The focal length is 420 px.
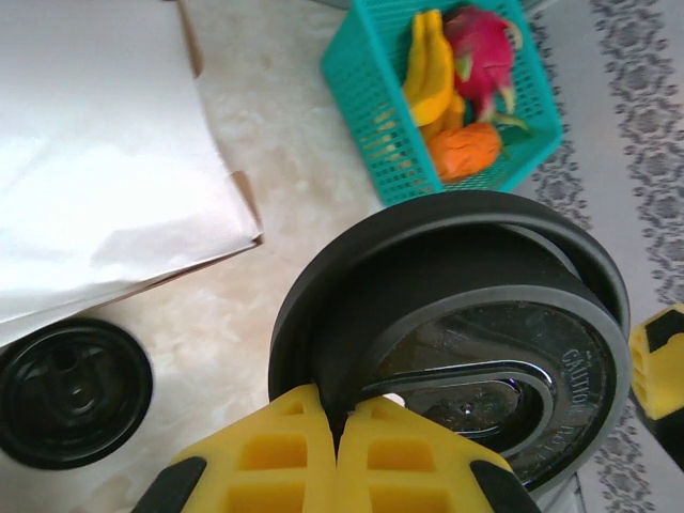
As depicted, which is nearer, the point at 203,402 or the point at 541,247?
the point at 541,247

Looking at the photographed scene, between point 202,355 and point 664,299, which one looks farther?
point 664,299

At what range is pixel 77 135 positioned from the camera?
0.269m

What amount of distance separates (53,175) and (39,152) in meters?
0.016

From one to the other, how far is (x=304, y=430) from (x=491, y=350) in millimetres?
42

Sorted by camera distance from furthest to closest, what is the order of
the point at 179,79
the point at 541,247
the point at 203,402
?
1. the point at 203,402
2. the point at 179,79
3. the point at 541,247

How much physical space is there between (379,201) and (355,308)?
43.1 centimetres

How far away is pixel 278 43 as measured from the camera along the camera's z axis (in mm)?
439

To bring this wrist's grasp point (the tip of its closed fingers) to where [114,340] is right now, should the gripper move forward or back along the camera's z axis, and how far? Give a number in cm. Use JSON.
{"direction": "forward", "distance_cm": 18.2}

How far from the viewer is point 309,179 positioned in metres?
0.440

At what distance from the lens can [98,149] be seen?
0.276m

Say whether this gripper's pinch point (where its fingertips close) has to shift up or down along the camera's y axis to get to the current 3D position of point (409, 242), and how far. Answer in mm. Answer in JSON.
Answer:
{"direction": "up", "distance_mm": 38}

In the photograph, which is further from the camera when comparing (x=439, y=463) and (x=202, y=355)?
(x=202, y=355)

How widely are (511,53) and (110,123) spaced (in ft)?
1.647

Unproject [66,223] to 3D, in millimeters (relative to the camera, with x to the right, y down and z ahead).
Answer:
(-167, -23, 260)

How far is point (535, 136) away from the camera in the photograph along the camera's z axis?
0.606 meters

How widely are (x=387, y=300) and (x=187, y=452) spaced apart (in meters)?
0.042

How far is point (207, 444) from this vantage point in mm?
68

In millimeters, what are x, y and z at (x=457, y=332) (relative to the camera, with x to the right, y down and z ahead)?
(25, 15, 85)

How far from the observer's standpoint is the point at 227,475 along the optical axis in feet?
0.198

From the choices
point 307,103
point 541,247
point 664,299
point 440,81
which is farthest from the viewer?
point 664,299

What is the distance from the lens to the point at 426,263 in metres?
0.080

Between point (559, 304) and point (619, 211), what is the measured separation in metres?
0.647

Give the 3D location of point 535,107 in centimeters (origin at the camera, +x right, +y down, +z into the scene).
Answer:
(29.7, -22.5, 61.5)

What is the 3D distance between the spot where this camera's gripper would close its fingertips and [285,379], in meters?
0.014

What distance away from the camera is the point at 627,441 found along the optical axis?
644mm

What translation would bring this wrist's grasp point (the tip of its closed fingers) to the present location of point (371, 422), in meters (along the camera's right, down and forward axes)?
(0.006, -0.005, -0.018)
